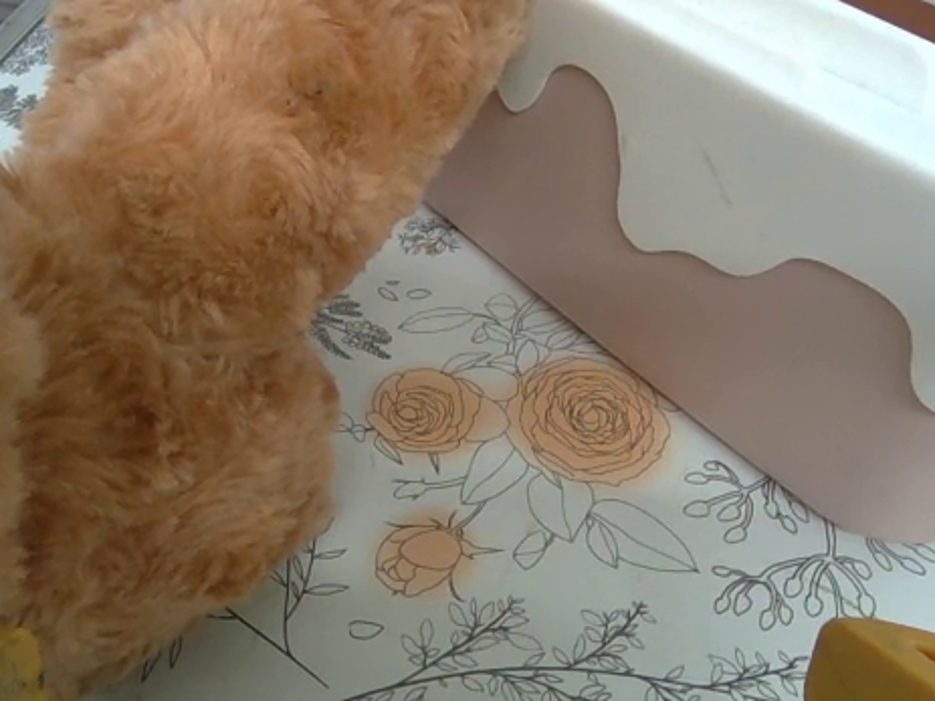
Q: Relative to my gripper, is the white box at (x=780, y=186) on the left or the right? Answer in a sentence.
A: Pretty sure it's right.
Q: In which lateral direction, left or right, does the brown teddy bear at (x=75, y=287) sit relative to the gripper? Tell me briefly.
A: Left.
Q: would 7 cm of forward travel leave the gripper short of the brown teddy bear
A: No.
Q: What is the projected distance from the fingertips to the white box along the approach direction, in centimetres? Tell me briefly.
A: 7.0 cm.
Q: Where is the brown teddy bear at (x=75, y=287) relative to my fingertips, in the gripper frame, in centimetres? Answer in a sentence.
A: It's 4.6 cm left, 3.6 cm up and 2.9 cm forward.
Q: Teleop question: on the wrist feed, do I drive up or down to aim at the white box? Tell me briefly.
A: Up from the camera's view.
